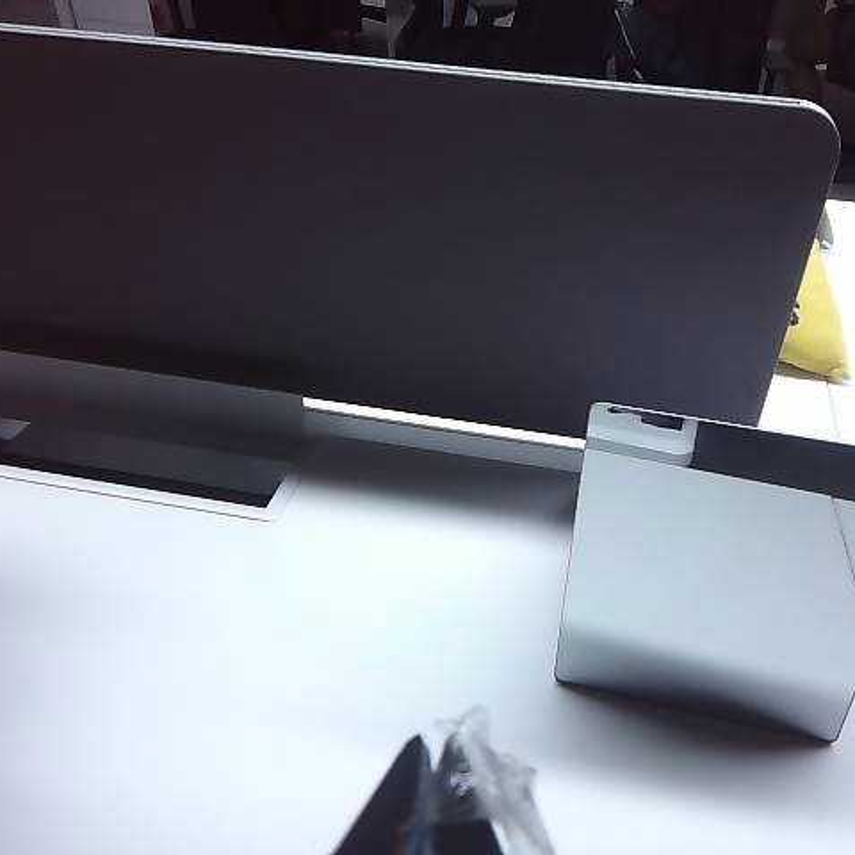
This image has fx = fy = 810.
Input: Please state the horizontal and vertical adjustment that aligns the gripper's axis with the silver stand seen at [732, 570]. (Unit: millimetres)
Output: right 141 millimetres, down 262 millimetres
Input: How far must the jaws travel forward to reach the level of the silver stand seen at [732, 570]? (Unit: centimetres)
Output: 32.6 centimetres
